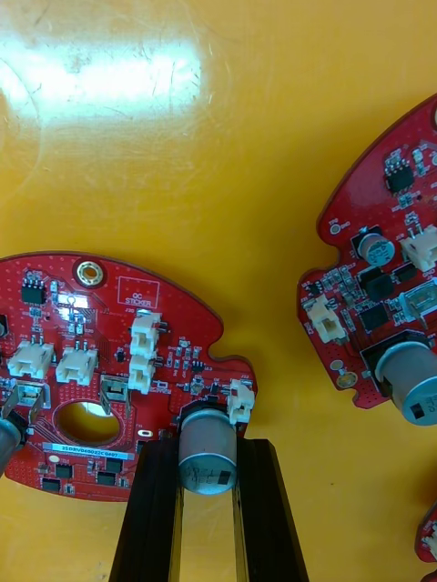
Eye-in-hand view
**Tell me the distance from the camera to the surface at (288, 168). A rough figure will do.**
0.09m

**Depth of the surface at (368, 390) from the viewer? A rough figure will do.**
0.10m

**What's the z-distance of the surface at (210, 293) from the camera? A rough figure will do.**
0.10m

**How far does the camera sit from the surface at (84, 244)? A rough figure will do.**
0.10m

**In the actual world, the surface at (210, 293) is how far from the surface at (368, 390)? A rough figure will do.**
0.05m

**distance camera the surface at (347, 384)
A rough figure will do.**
0.10m

